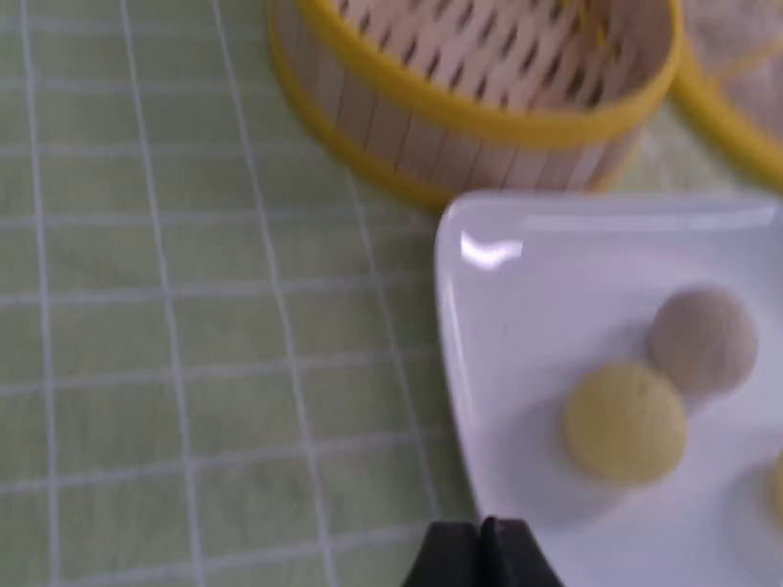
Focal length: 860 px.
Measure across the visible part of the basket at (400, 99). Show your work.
True span ≈ 19.1 cm
Edges: (292, 104), (658, 104)
Span in the image = 658 − 292 = 366 px
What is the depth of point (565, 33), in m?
0.521
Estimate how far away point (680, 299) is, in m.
0.426
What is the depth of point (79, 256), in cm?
37.9
